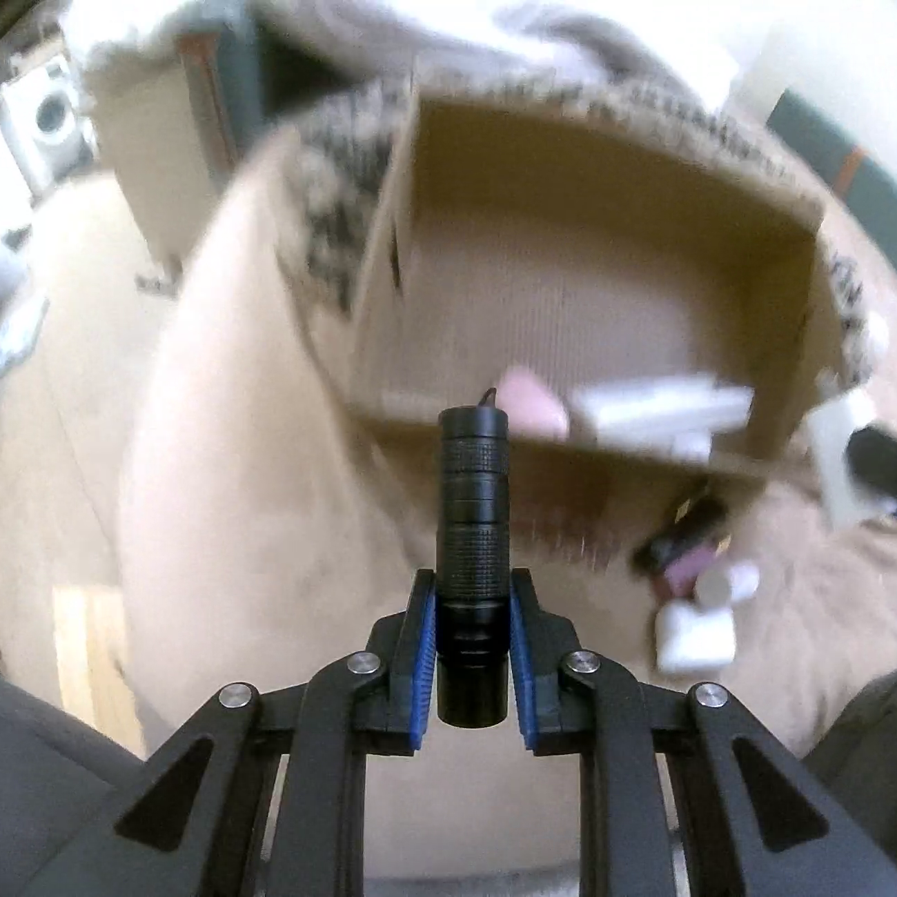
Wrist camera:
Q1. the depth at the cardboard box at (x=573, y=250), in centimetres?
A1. approximately 28.2 cm

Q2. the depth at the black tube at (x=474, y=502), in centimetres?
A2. approximately 10.9 cm

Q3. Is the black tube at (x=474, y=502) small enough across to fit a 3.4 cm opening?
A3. yes

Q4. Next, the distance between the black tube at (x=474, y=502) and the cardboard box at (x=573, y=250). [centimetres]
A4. approximately 25.6 cm

